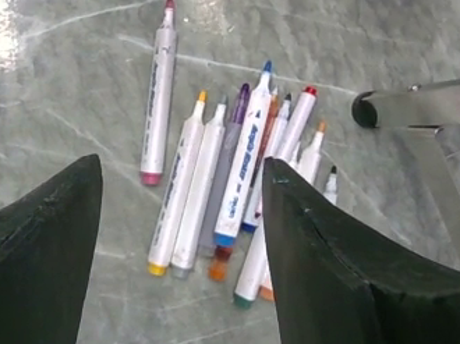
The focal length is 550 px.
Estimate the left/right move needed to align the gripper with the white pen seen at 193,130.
right 0.001 m
